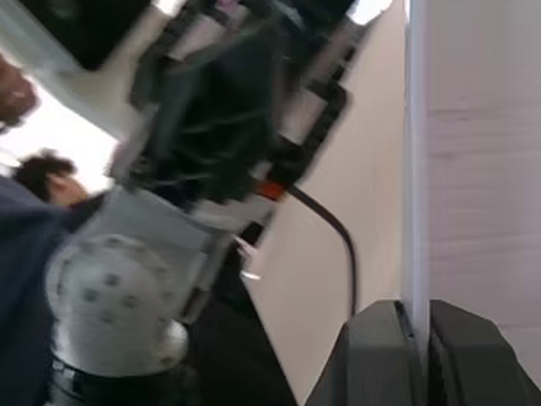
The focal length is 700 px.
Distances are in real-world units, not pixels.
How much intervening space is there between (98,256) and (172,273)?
0.030 metres

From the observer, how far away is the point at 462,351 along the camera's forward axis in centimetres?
7.3

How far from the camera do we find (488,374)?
69 mm

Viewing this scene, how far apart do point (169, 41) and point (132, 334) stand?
0.418 feet

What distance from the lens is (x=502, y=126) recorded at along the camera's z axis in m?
0.120

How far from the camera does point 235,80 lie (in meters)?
0.209

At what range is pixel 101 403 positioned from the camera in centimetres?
30.7

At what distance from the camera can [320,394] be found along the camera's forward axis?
72mm

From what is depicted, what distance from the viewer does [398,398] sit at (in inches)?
2.70

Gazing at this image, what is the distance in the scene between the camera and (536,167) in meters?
0.118

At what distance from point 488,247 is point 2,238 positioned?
1004mm

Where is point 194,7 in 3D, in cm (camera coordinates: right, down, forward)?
(-2.3, -6.0, 22.6)

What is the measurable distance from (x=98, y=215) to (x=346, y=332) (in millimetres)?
209

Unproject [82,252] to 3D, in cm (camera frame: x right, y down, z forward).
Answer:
(-7.3, 2.0, 28.2)

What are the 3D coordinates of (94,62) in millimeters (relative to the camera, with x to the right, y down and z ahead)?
(-52, -42, 222)

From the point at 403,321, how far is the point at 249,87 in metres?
0.133

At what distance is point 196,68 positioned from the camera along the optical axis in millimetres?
209
